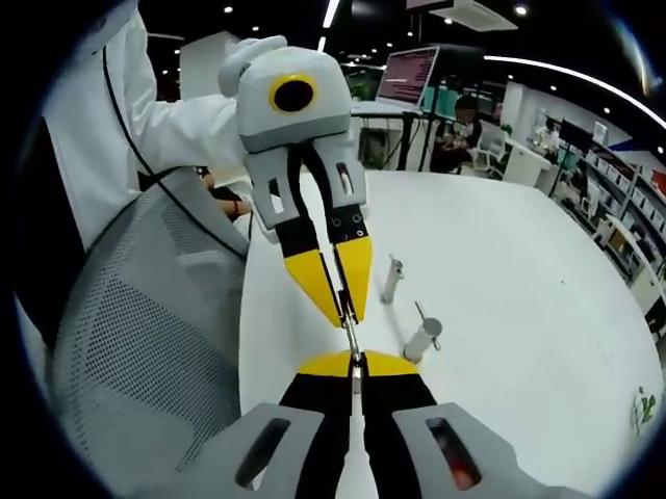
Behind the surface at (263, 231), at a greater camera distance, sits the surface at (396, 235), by 24 cm.
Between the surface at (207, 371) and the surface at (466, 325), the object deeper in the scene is the surface at (466, 325).
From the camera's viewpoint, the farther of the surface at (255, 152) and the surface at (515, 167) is the surface at (515, 167).
